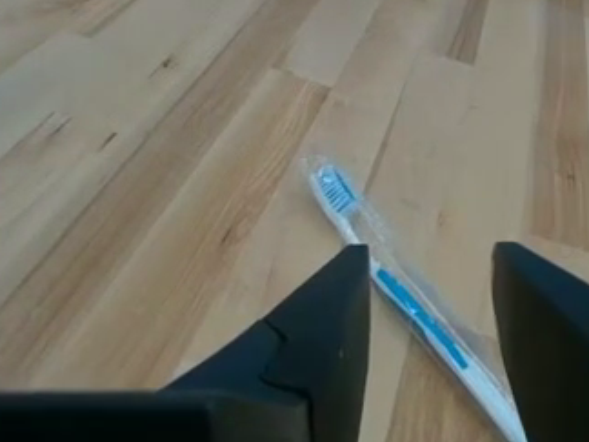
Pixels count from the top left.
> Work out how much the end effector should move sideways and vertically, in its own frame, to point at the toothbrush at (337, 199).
left by 3.5 cm and down by 7.3 cm
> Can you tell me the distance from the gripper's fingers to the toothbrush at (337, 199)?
20.4 cm
